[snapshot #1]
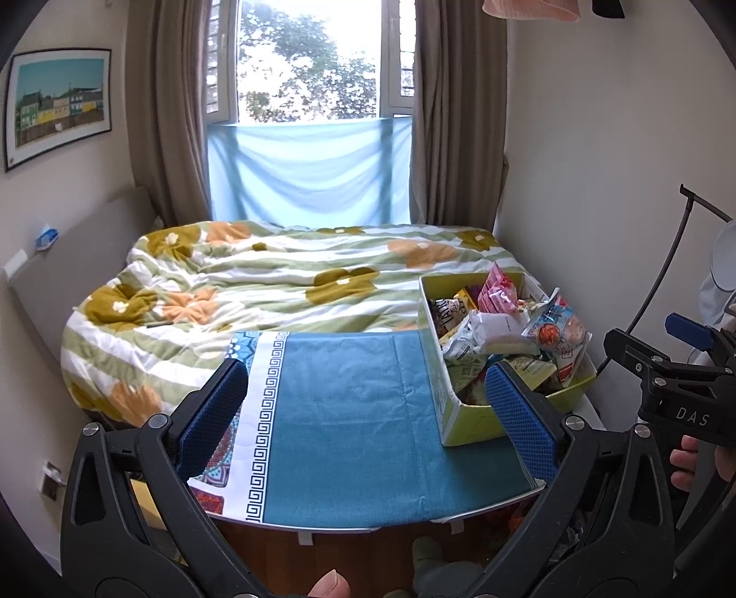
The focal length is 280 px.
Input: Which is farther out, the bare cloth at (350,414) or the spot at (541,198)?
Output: The spot at (541,198)
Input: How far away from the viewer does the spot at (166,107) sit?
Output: 101.9 cm
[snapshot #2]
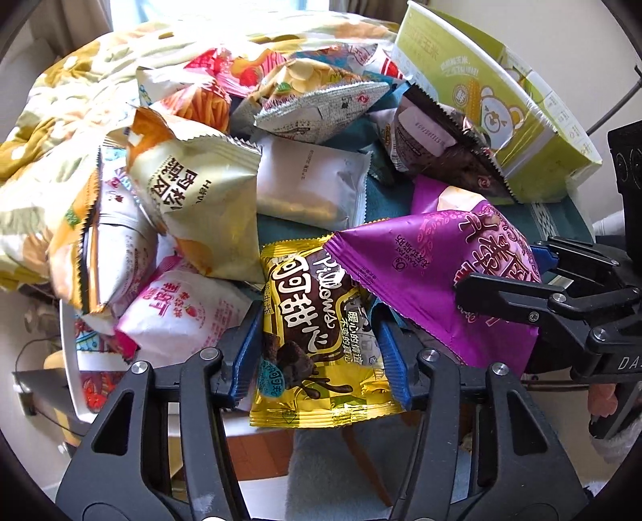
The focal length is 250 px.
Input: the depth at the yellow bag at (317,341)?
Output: 11.0 cm
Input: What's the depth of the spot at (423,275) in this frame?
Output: 11.1 cm
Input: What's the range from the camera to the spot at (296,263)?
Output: 12.8 cm
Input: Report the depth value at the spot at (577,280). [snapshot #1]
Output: 95.8 cm
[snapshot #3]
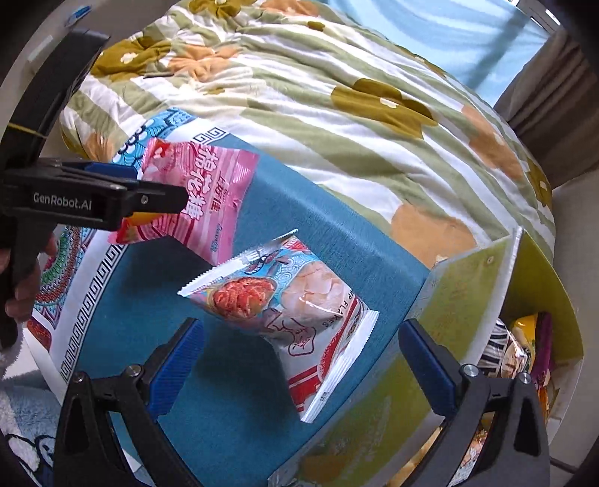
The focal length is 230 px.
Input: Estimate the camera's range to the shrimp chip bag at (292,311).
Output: 12.8 cm
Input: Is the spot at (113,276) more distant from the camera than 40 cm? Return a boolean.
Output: False
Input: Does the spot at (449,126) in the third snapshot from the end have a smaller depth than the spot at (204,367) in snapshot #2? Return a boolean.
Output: False
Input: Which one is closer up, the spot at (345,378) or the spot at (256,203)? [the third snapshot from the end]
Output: The spot at (345,378)
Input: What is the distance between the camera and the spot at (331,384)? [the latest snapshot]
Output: 11.4 cm
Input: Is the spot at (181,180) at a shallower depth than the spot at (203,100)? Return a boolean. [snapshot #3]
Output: True
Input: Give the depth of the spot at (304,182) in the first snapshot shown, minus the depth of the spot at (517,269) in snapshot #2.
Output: 153.1 cm
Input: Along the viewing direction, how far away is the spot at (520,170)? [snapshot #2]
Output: 17.1 cm
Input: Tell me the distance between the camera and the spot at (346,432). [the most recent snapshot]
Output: 14.8 cm
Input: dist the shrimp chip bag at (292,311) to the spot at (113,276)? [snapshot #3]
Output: 20.2 cm
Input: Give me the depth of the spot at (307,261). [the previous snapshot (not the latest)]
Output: 12.8 cm
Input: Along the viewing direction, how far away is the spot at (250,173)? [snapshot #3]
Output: 19.5 cm
